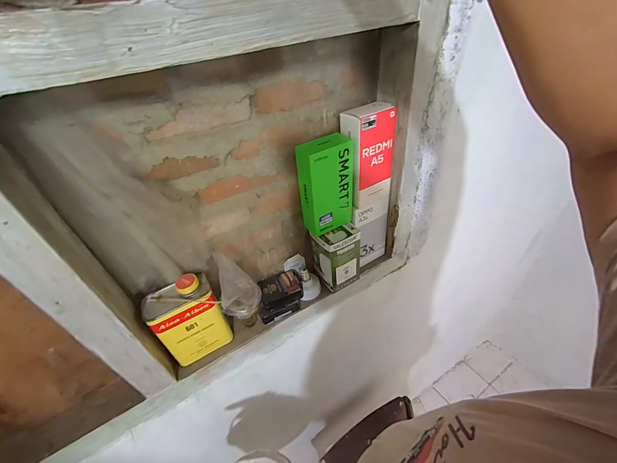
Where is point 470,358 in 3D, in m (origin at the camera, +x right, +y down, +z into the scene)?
(1.171, 0.918, 2.017)

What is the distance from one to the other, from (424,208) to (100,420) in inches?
32.08

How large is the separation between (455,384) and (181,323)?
2120mm

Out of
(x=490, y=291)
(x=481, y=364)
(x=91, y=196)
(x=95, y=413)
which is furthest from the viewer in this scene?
(x=481, y=364)

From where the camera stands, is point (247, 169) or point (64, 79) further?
point (247, 169)

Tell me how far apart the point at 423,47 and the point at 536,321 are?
1.885 metres

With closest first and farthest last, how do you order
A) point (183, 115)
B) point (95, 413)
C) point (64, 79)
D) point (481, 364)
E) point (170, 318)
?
point (64, 79) < point (183, 115) < point (170, 318) < point (95, 413) < point (481, 364)

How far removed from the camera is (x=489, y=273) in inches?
69.40

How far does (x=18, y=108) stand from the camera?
31.2 cm

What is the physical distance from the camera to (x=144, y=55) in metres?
0.273

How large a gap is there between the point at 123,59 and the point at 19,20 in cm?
7.0

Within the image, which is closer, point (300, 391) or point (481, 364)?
point (300, 391)

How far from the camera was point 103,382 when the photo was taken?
0.547 metres

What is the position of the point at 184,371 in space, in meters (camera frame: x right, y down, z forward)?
(-0.251, 0.281, 0.561)

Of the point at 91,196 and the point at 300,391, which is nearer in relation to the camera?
the point at 91,196

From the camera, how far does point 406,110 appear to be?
1.669ft

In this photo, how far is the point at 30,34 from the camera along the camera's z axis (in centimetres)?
22.9

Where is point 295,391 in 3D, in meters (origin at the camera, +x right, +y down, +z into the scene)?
(-0.040, 0.478, 0.832)

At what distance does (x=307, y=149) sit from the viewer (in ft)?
1.599

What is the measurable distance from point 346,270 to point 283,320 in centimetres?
18.3

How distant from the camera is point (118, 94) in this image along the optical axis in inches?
14.47

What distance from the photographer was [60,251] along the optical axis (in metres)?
0.330

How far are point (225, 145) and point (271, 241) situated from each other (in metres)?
0.260
